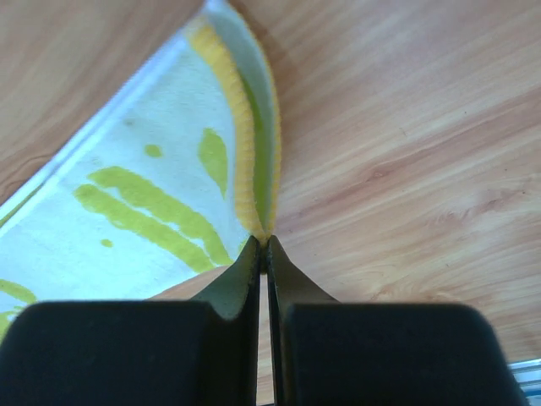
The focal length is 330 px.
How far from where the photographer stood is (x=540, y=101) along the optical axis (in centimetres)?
15.2

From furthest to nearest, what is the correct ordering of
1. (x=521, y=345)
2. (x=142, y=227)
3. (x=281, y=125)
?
(x=521, y=345) → (x=142, y=227) → (x=281, y=125)

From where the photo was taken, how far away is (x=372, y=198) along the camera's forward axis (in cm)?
19.8

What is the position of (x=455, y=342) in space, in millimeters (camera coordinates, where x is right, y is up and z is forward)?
(18, -14, 31)

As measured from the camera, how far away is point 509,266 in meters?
0.222

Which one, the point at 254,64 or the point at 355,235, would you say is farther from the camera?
the point at 355,235

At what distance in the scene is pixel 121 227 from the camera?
23.2cm

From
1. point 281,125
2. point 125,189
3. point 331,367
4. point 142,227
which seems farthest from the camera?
point 142,227

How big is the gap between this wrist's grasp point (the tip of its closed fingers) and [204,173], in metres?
0.070

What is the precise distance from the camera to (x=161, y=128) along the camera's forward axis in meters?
0.181

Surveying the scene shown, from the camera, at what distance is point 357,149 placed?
0.179m

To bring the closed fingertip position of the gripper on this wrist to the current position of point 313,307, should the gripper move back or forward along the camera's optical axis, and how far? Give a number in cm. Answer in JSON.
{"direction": "back", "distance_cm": 11.4}

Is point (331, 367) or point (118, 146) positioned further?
point (118, 146)

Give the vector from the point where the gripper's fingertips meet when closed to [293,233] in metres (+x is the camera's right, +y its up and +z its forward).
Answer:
(0.019, -0.002, 0.075)

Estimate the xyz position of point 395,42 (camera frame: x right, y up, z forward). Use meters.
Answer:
(0.057, 0.070, 0.143)

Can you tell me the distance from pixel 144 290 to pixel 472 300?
0.266 meters

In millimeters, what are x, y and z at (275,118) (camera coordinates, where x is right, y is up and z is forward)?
(5, 42, 165)

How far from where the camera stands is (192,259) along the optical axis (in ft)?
0.813

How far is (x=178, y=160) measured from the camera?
0.631 feet

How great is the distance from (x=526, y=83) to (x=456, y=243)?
0.344 feet

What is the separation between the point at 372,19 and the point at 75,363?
156 millimetres

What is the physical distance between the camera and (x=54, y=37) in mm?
158

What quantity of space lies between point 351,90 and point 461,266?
0.154 metres

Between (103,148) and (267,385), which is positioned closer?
(103,148)

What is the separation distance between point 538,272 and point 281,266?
0.712ft

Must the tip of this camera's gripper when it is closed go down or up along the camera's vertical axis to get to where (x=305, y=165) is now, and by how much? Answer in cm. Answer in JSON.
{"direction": "up", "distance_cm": 4.1}

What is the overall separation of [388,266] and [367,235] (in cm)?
3.6
